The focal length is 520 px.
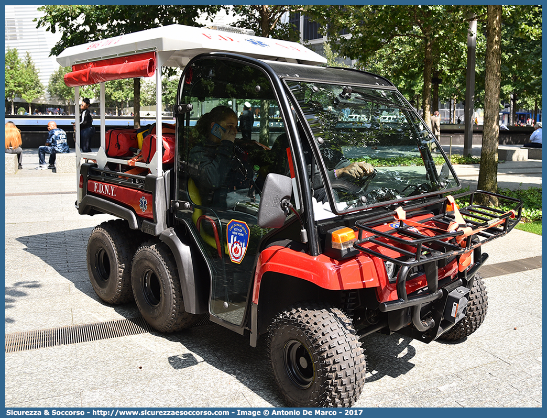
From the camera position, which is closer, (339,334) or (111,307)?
(339,334)

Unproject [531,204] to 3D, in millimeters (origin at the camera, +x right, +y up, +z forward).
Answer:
(5059, 87, 10234)

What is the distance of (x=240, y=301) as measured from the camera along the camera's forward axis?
377cm

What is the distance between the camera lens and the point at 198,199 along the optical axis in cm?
407

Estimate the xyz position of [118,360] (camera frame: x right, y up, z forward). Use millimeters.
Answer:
(-1220, -1195, 4105)

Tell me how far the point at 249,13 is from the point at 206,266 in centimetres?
1188

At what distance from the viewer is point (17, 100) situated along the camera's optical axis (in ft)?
197

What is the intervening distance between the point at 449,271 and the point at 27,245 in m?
6.13

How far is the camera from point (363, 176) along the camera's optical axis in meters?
3.56

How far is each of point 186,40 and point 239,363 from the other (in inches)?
99.7

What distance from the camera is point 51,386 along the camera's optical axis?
12.1 ft

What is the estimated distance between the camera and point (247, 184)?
372cm

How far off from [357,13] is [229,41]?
39.3ft

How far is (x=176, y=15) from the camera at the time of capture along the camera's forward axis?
13391 mm

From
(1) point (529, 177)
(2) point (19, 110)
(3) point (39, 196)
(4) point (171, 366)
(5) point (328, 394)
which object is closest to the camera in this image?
(5) point (328, 394)

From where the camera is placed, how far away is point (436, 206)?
4000 mm

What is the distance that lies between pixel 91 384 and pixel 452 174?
319 centimetres

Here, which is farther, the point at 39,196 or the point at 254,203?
the point at 39,196

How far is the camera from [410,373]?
3945 mm

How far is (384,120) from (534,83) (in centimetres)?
2915

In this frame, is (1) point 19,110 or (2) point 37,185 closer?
(2) point 37,185

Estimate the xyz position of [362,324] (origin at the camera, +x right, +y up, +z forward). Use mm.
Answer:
(647, -837, 3773)

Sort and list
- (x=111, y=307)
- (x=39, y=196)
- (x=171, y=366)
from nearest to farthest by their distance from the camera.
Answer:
(x=171, y=366) < (x=111, y=307) < (x=39, y=196)
